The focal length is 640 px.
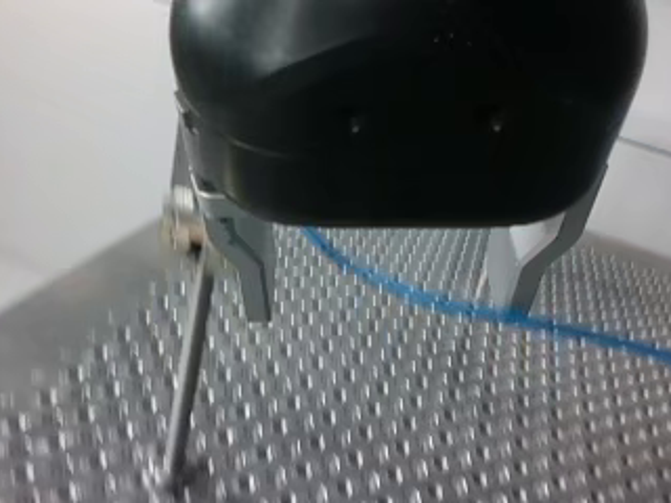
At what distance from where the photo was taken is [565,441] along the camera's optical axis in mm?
361

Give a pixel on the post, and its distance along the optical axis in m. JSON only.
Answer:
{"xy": [189, 367], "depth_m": 0.247}

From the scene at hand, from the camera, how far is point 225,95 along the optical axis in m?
0.081

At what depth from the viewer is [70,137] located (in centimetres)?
144.2

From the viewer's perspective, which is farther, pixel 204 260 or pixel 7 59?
pixel 7 59

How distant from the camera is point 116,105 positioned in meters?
1.377

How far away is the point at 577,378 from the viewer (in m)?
0.425

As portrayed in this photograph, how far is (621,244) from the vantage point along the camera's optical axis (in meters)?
0.700

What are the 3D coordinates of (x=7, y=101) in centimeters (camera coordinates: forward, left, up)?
(145.6, 74.2, 33.9)

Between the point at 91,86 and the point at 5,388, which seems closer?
the point at 5,388

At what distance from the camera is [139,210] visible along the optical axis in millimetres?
1462

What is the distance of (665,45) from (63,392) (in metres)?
1.231

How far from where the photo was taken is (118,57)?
1.333 m

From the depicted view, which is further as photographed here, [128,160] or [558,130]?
[128,160]

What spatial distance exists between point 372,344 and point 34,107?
130.9 centimetres

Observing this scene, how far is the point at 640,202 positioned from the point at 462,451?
3.022 feet

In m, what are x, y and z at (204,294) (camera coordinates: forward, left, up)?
(0.232, 0.048, -0.016)
